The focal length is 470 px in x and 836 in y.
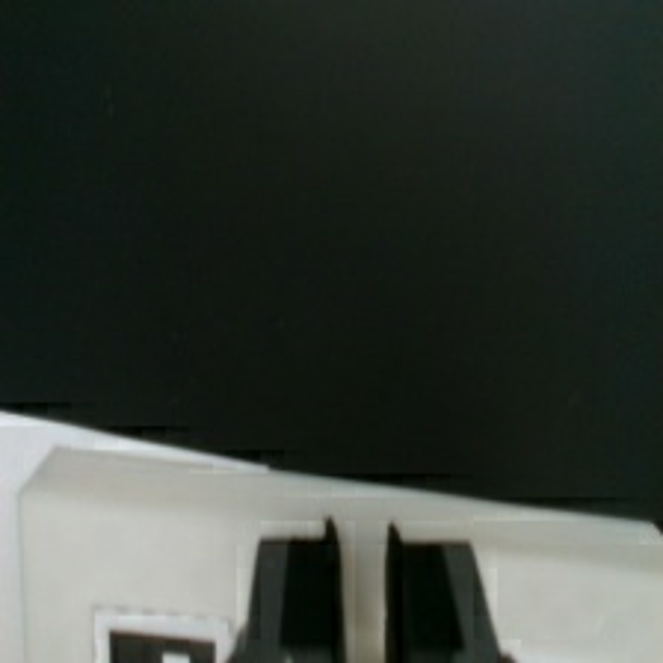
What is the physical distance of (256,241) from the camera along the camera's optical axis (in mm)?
122

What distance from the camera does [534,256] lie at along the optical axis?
11.7cm

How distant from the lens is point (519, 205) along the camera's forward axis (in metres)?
0.116

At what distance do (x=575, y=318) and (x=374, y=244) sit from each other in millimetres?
52

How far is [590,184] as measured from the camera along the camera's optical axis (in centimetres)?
11.4

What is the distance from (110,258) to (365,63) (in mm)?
73

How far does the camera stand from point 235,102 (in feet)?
0.387

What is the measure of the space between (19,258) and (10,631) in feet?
0.206

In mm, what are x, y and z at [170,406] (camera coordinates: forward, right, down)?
(129, -46, 12)

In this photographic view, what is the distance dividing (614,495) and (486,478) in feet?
0.108

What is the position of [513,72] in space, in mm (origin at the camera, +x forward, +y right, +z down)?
(112, 42, -34)

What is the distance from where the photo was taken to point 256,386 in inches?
4.97

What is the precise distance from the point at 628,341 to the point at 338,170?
0.077m

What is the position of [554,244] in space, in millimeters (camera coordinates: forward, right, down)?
(116, 54, -11)

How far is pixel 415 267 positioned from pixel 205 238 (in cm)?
5.5

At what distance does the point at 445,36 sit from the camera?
11.3 cm

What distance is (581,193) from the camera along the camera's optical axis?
0.115 m

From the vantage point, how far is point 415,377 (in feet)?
0.403
